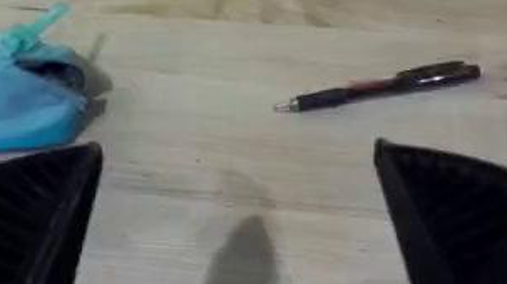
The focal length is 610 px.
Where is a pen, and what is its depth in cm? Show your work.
Position in the image: (450, 74)
Opposite edges: (276, 104), (478, 68)
Size in pixels = √((478 − 276)² + (104 − 68)²) = 205 px
Physical size ≈ 14.2 cm
Distance from the camera = focal length × physical size ÷ size in pixels = 610 × 14.2 ÷ 205 = 42.3 cm
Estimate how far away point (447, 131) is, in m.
0.419
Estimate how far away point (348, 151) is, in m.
0.423
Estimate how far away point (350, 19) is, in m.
0.453
